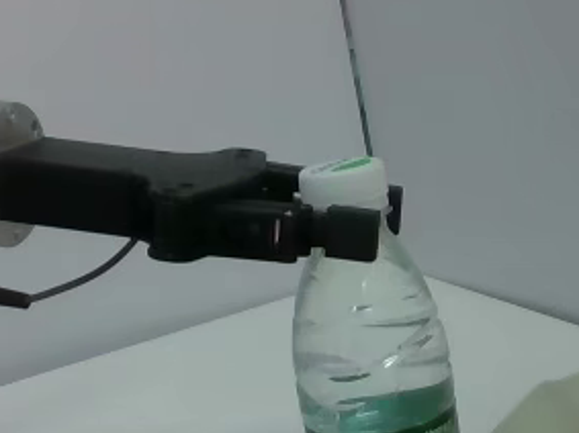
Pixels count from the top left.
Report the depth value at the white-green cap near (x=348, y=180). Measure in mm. 449 mm.
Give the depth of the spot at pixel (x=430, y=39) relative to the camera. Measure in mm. Its depth is about 838 mm.
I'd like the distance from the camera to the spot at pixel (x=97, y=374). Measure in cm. It's about 84.7 cm away.
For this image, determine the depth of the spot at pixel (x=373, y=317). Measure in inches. About 17.8 in from the camera.
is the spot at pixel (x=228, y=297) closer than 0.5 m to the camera No
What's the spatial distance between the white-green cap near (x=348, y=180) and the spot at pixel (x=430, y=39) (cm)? Estimated: 40.9 cm.
